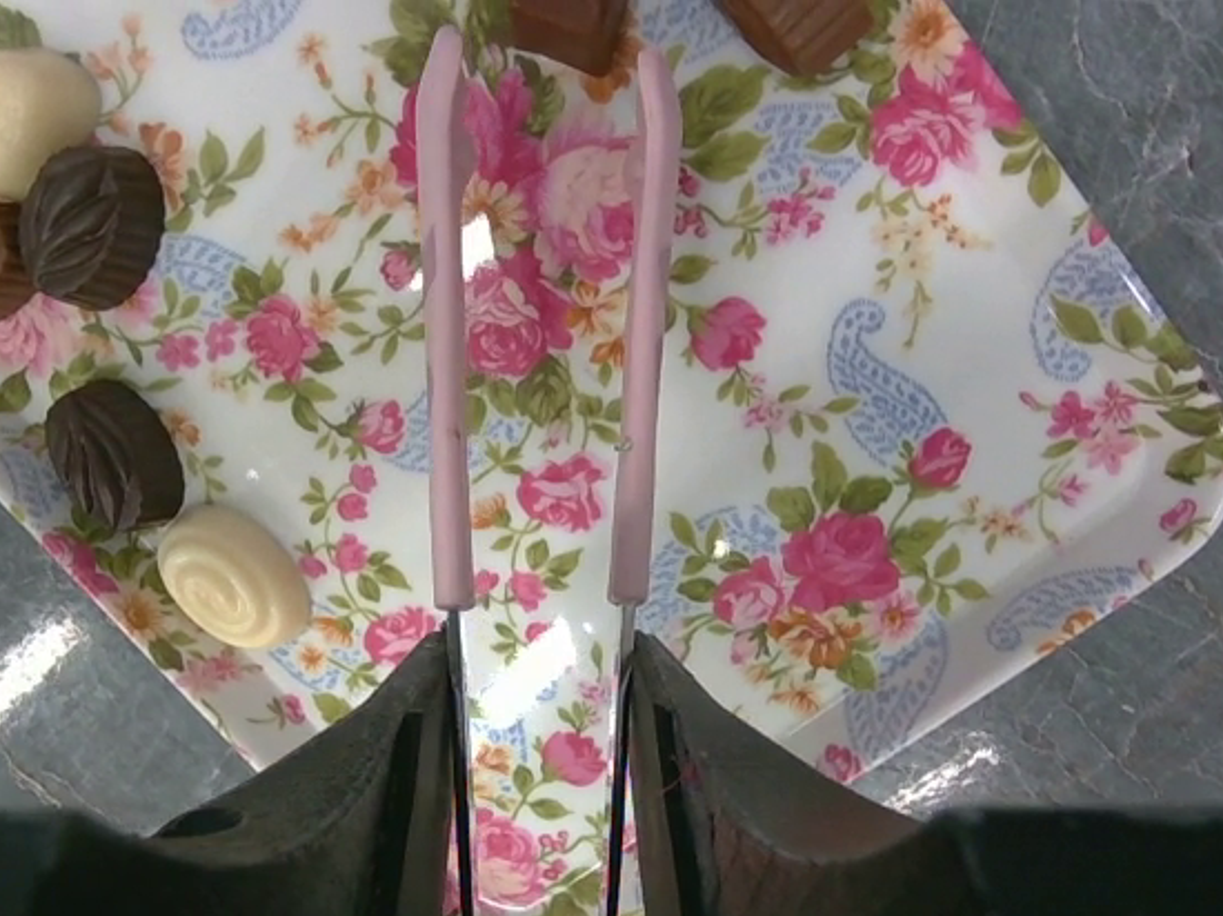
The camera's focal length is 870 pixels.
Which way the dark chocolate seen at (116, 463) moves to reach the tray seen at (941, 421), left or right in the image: right.
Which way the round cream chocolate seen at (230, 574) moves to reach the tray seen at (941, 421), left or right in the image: right.
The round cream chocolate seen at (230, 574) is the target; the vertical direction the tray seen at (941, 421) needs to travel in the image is down.
